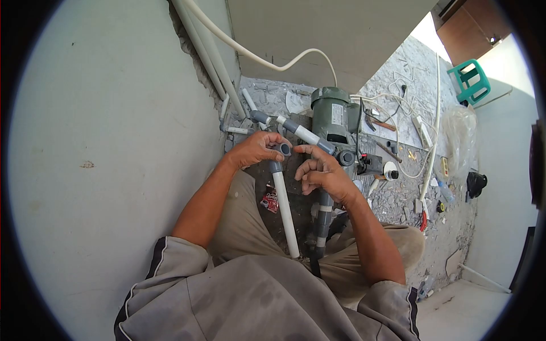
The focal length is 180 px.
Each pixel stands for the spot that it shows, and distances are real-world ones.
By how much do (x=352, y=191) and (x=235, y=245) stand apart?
0.350 m

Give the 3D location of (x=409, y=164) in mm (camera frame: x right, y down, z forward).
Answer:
(773, 0, 799)

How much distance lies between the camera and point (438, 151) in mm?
786

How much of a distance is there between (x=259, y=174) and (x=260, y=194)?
9.2cm

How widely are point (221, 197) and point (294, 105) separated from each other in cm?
58.8

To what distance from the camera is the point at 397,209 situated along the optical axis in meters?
0.759

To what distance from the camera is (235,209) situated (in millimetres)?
503

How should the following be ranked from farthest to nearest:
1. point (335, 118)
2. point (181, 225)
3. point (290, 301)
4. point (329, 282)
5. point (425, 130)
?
point (425, 130)
point (335, 118)
point (329, 282)
point (181, 225)
point (290, 301)

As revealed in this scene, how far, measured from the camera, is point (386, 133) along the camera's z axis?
31.88 inches

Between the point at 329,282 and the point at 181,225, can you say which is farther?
the point at 329,282

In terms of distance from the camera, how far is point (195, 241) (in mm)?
310

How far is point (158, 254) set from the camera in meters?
0.241

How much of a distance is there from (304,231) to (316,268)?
1.037 feet

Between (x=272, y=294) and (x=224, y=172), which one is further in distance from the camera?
(x=224, y=172)

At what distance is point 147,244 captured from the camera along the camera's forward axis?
25.7 cm

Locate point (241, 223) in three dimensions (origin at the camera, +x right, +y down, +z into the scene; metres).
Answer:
(-0.101, 0.172, 0.489)

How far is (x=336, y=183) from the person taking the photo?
1.084 ft

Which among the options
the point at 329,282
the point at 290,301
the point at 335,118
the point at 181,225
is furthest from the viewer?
the point at 335,118

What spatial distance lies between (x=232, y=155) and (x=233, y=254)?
0.937 ft

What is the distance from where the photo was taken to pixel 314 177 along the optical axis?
1.126ft

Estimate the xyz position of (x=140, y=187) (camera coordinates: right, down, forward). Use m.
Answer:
(-0.244, 0.042, 0.243)

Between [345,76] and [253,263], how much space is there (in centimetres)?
82.8

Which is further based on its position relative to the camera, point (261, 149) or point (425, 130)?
point (425, 130)
